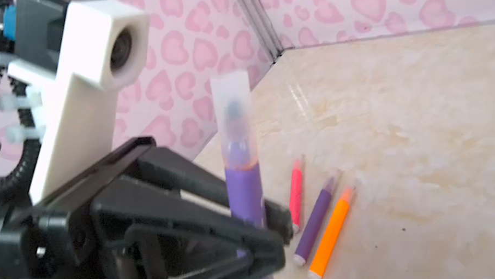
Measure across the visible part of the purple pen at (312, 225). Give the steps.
Real size ~ 12.1 cm
Edge pixels: (298, 265), (332, 176)
Size in the image = sqrt((332 - 298)**2 + (265 - 176)**2) = 95 px
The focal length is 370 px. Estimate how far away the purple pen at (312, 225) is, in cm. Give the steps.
Depth = focal length * real size / size in the image = 370 * 12.1 / 95 = 47.1 cm
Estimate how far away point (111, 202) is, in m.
0.15
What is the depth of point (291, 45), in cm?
94.6
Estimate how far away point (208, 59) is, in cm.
87.0
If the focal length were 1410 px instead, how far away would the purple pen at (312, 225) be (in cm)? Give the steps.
Depth = focal length * real size / size in the image = 1410 * 12.1 / 95 = 179.6 cm
